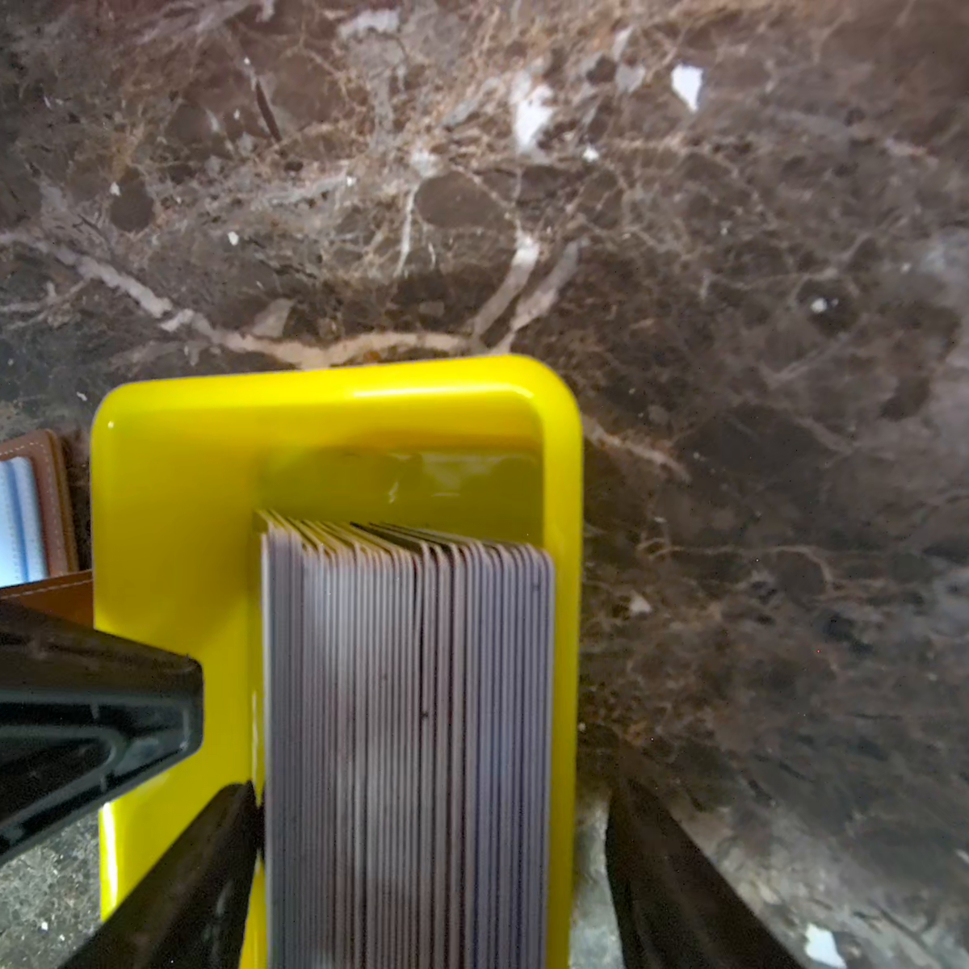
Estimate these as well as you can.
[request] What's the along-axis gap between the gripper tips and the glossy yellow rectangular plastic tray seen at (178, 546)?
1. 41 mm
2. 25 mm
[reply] 1
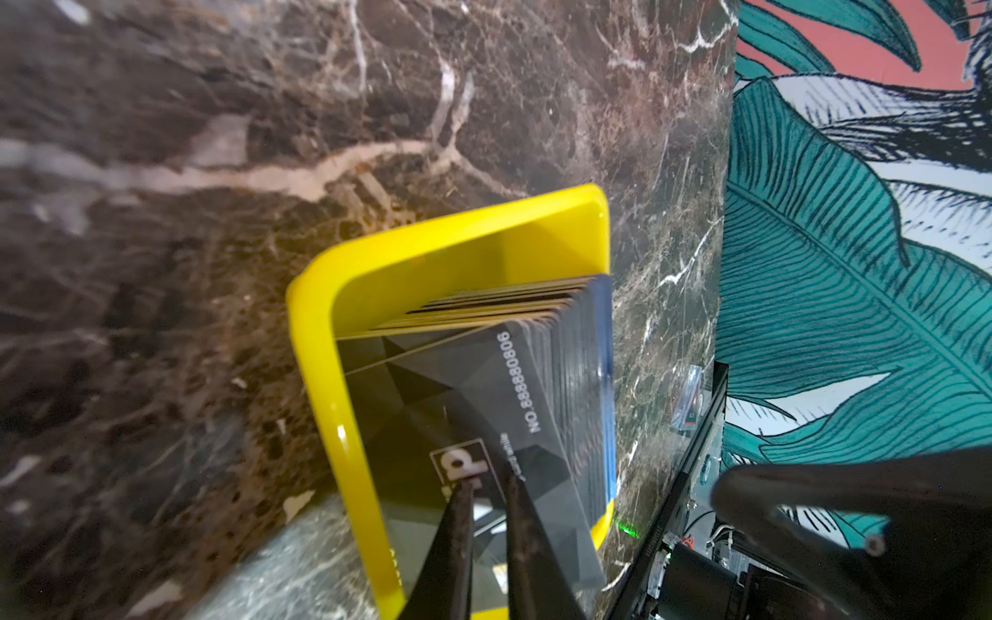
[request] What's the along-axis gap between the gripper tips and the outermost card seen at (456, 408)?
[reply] 7 mm
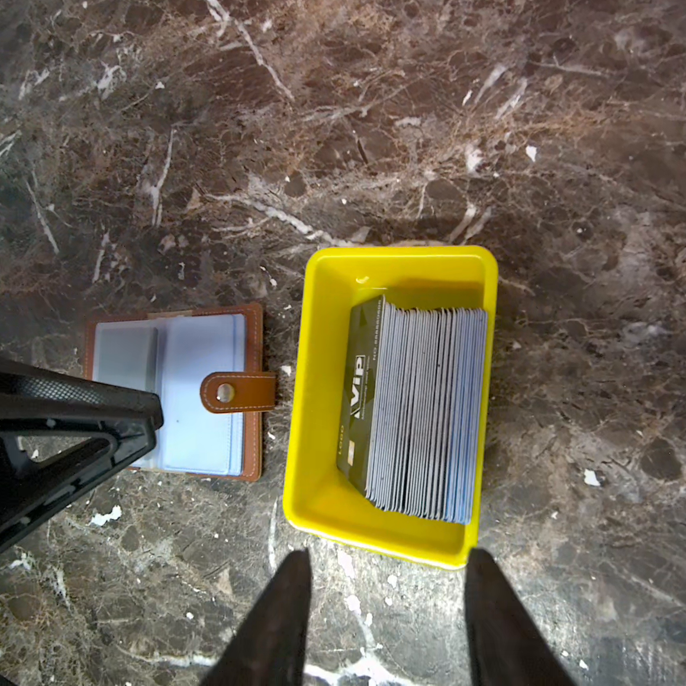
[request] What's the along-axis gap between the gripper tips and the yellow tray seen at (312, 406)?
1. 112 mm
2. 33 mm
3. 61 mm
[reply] 1
